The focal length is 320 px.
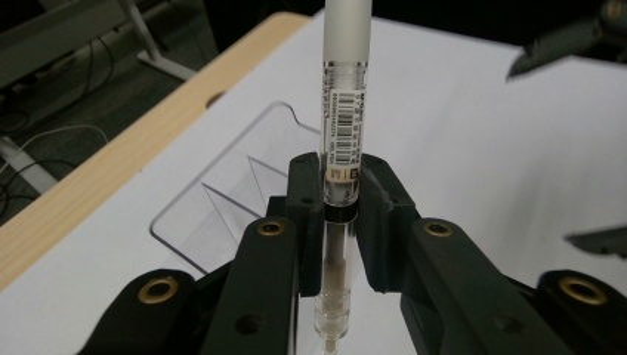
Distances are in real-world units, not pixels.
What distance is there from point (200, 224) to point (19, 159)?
4.824ft

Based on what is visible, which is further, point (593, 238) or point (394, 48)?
point (394, 48)

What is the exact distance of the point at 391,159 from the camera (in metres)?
0.332

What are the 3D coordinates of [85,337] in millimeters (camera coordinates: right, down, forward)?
(-180, 126, 250)

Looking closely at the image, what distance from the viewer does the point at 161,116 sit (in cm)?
43.7

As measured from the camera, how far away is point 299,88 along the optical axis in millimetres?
413

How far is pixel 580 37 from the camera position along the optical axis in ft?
0.513

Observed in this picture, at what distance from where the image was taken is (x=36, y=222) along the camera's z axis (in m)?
0.346

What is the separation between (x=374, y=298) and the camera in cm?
25.0

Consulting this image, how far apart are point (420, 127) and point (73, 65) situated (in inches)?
78.11

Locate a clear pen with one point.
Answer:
[340, 133]

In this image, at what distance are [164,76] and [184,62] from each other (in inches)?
5.08

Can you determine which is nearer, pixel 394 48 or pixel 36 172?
pixel 394 48

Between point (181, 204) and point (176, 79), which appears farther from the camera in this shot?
point (176, 79)

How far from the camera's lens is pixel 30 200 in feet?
3.759

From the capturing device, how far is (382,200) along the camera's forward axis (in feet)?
0.273

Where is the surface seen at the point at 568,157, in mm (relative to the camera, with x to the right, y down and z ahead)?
(253, -20, 316)

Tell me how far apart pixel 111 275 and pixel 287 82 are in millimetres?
294
